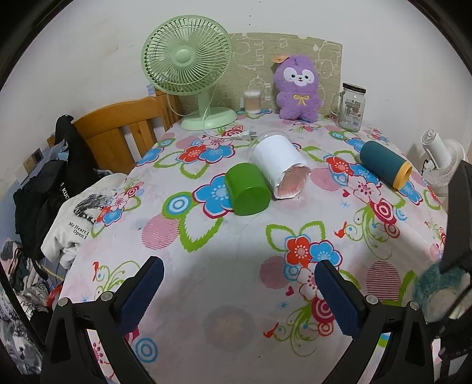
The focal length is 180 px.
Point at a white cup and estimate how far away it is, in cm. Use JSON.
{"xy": [280, 168], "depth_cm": 21.9}
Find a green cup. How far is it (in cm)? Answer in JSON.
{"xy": [248, 189], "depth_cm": 21.2}
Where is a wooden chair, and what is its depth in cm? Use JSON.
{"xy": [118, 133], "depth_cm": 63.6}
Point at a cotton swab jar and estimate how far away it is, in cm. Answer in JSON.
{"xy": [252, 102], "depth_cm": 52.9}
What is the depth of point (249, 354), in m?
0.126
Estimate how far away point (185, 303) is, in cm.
16.6
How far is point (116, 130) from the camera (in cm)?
62.3
